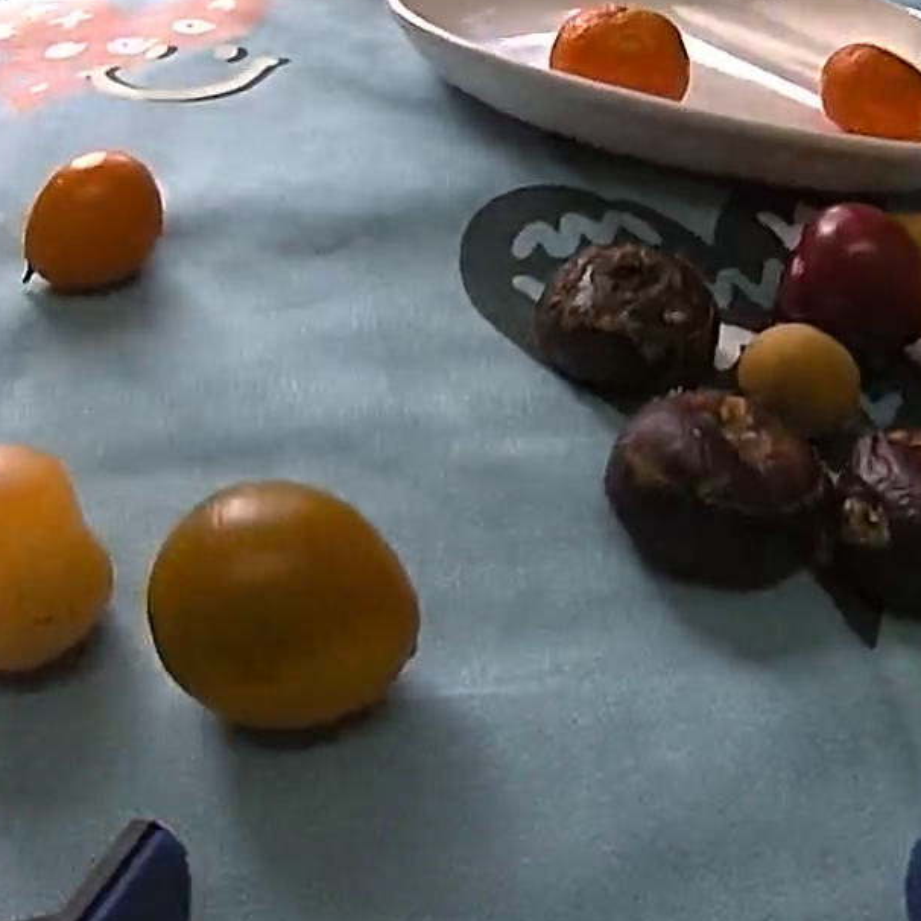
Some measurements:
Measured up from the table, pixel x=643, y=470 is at 0.017m.
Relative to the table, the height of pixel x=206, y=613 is 0.027m.
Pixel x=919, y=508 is 0.020m above the table.
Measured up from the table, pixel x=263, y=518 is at 0.032m.
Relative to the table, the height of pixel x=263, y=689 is 0.016m.
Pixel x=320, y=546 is 0.029m above the table.
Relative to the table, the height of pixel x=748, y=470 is 0.020m.
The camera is 0.133m above the table.
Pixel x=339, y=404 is 0.000m above the table.
